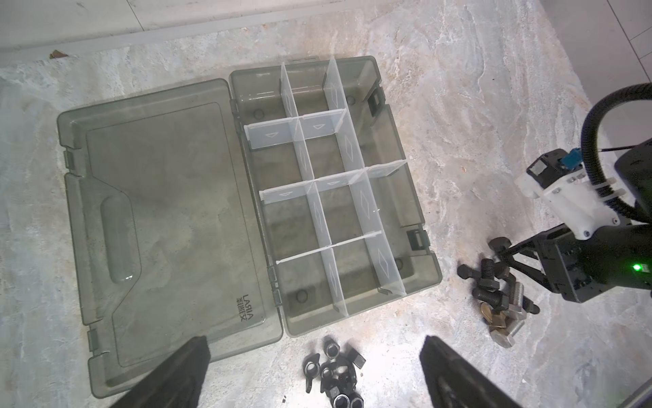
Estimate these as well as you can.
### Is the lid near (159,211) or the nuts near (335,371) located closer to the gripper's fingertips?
the nuts

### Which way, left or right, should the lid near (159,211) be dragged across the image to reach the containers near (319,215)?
right

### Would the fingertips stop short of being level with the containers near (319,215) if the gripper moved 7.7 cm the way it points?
yes

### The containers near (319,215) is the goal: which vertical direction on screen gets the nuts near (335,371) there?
up

